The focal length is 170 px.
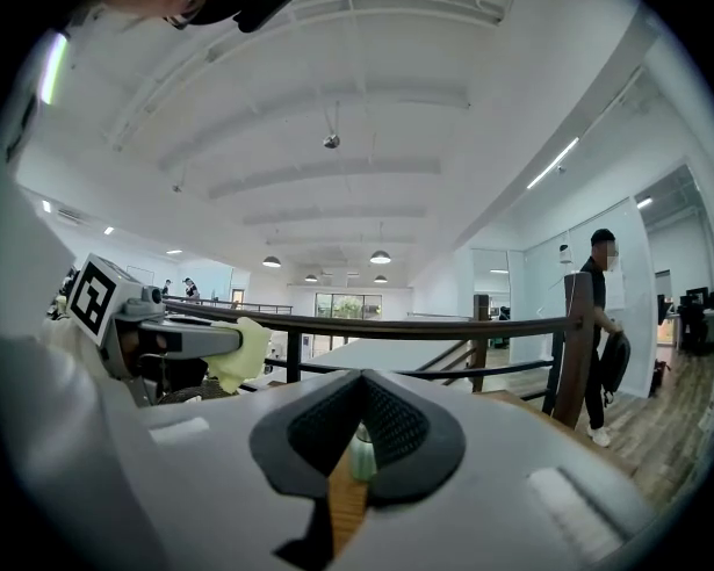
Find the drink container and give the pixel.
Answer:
(360,447)

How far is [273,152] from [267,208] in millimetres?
1885

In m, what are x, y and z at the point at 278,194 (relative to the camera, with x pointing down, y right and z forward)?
(-2.193, -1.913, 3.752)

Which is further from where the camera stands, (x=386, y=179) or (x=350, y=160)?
(x=386, y=179)

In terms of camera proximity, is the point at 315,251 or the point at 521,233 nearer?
the point at 521,233

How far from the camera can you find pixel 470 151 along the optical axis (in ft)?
5.552

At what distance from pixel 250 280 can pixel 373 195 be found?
4779mm

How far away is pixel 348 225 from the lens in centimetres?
491.5

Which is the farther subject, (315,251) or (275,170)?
(315,251)

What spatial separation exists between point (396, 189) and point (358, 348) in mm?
3329

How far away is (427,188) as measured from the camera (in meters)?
3.354

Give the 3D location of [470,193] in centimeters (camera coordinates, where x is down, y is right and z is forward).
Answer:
(-121.0, 148.6, 188.7)

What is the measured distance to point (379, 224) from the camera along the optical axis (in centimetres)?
477.3

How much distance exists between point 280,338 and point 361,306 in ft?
11.333

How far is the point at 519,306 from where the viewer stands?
2.910 m

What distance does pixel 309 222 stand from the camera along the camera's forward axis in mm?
4781

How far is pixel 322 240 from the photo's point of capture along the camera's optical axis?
554.4 centimetres

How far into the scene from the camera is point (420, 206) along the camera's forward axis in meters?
3.980
